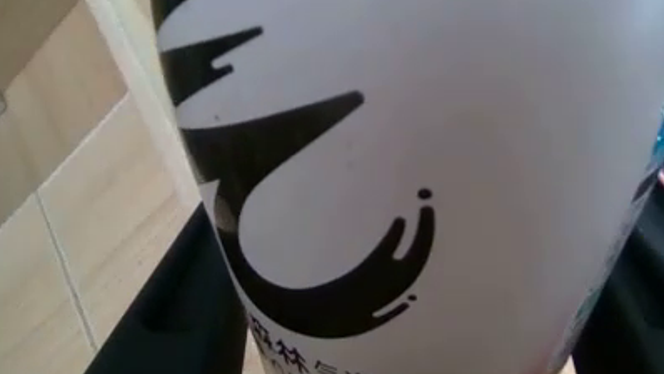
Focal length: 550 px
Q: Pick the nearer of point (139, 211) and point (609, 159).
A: point (609, 159)
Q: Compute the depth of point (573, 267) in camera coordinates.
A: 69 mm
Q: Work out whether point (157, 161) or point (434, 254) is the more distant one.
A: point (157, 161)
